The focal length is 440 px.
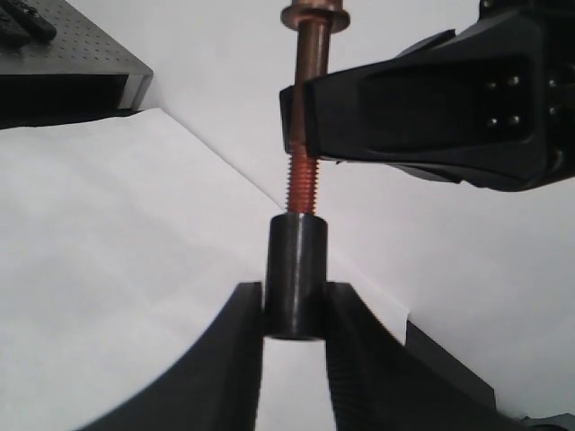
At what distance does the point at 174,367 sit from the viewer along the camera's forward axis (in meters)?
0.077

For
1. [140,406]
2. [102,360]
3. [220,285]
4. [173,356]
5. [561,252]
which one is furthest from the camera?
[561,252]

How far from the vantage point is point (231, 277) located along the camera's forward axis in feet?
1.932

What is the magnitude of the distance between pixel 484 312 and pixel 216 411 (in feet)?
2.373

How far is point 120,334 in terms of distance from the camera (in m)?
0.435

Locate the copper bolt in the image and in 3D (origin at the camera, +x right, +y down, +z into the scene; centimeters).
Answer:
(302, 180), at (0.4, -0.5, 12.3)

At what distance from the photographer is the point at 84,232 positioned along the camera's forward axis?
0.509 meters

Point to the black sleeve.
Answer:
(296,273)

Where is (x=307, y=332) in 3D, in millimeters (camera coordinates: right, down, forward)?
(5, 34, 112)

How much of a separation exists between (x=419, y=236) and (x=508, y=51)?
0.606m

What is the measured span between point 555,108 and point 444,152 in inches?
1.33

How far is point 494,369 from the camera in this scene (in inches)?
28.18

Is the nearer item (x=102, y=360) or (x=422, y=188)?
(x=102, y=360)

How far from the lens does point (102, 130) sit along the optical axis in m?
0.691

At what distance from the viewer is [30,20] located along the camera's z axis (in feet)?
2.132

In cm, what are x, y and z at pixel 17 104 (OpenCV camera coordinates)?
(-36.8, -12.5, 60.9)

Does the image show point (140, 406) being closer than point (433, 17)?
Yes

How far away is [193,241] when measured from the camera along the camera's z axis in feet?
1.978

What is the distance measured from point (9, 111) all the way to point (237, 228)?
349mm
